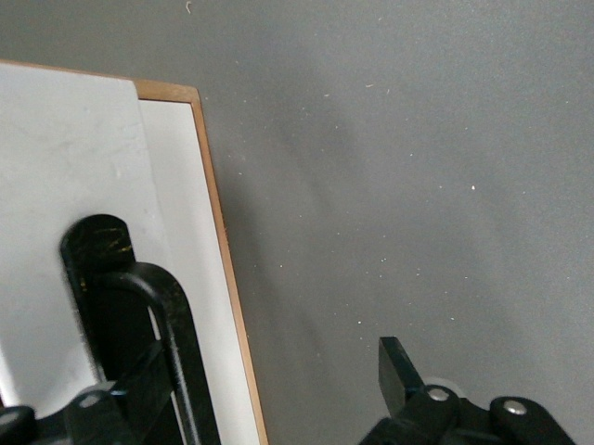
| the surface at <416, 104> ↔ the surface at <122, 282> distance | 19.5 centimetres |
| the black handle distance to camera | 13.8 centimetres |
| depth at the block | not found |
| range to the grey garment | not visible |
